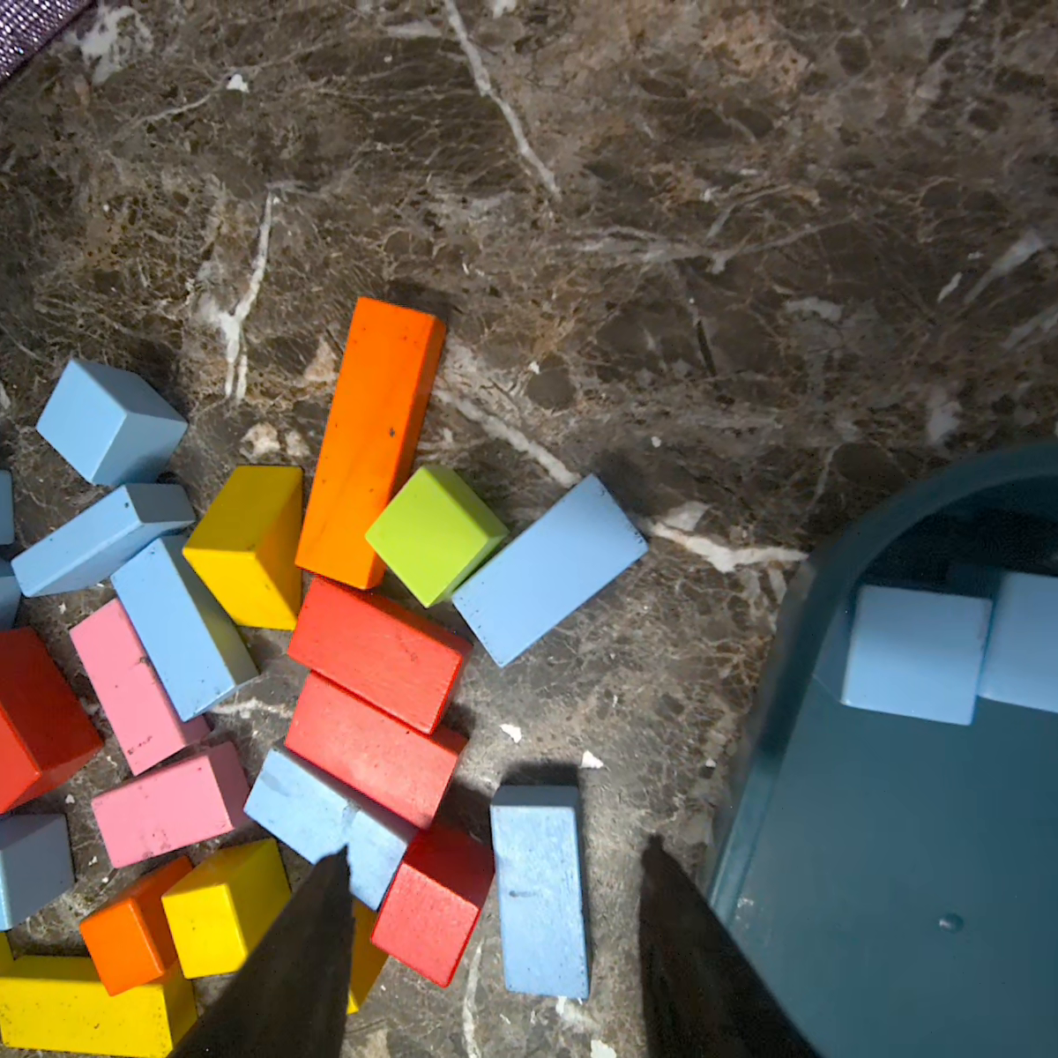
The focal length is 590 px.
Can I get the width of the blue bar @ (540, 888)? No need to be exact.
3 cm
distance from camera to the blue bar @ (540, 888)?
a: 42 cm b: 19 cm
b
